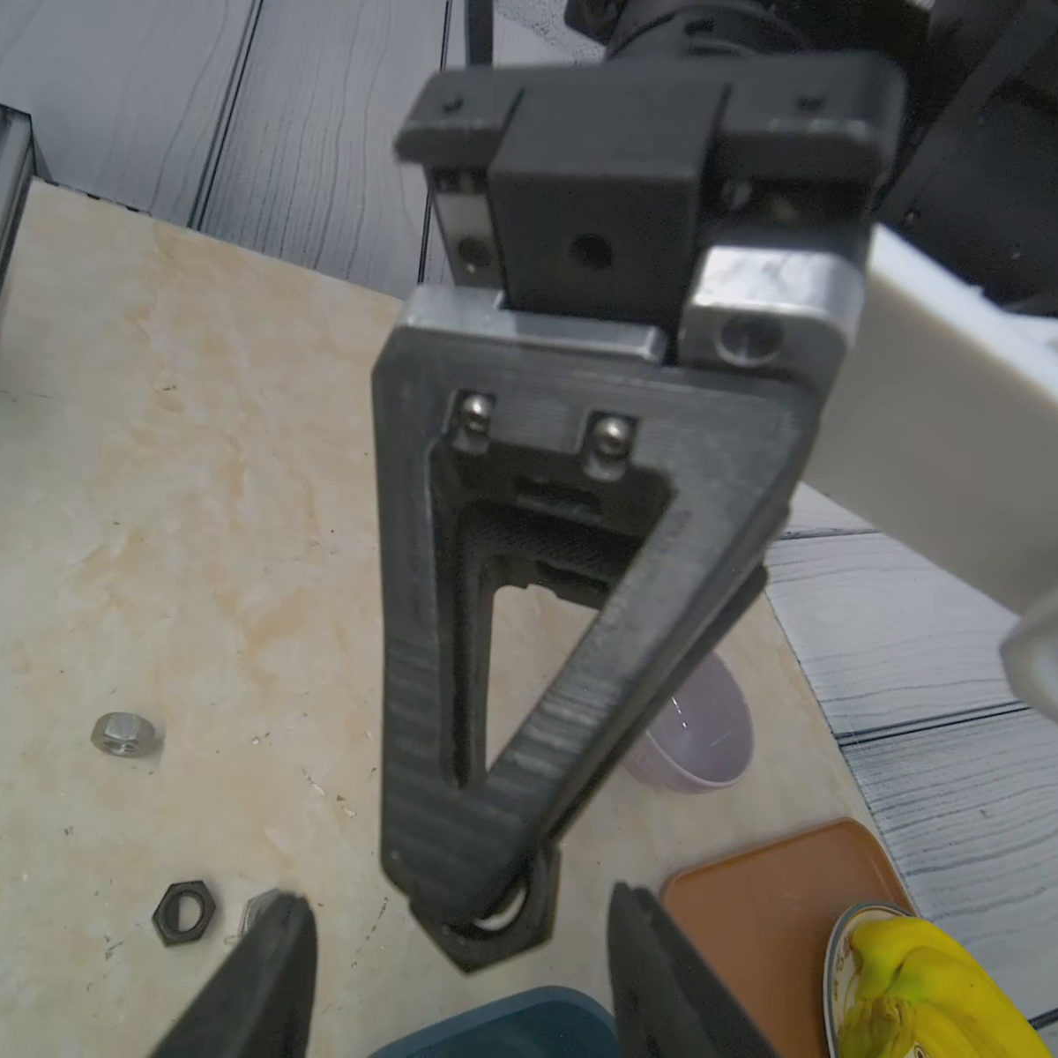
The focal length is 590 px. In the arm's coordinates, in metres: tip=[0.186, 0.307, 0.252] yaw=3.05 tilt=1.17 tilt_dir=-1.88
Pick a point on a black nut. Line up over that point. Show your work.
Black nut: at (186, 890)
Spot straight below the gripper: (470, 902)
Gap right in the picture ≈ -0.029 m
Gap up in the picture ≈ 0.036 m
Picture right, in the arm's axes = (cos(yaw), sin(yaw)) = (cos(3.05), sin(3.05)) = (-0.996, 0.091)
Picture up, in the arm's axes = (-sin(yaw), cos(yaw)) = (-0.091, -0.996)
Move = gap right × picture right + gap up × picture up = -0.029 × (-0.996, 0.091) + 0.036 × (-0.091, -0.996) = (0.026, -0.038) m
Goal = tip + move = (0.186, 0.307) + (0.026, -0.038) = (0.212, 0.269) m
Distance to move = √(0.026² + (-0.038)²) = 0.046 m
Lined up before the move (within 0.02 m)? 0.046 ≥ 0.02, so no
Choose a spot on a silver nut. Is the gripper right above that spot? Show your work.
Silver nut: at (121, 736)
Spot straight below the gripper: (470, 902)
Gap right in the picture ≈ -0.076 m
Gap up in the picture ≈ 0.093 m
Picture right, in the arm's axes = (cos(yaw), sin(yaw)) = (cos(3.05), sin(3.05)) = (-0.996, 0.091)
Picture up, in the arm's axes = (-sin(yaw), cos(yaw)) = (-0.091, -0.996)
Move = gap right × picture right + gap up × picture up = -0.076 × (-0.996, 0.091) + 0.093 × (-0.091, -0.996) = (0.067, -0.100) m
Goal = tip + move = (0.186, 0.307) + (0.067, -0.100) = (0.253, 0.207) m
Distance to move = √(0.067² + (-0.100)²) = 0.120 m
Lined up (within 0.02 m)? 0.120 ≥ 0.02, so no
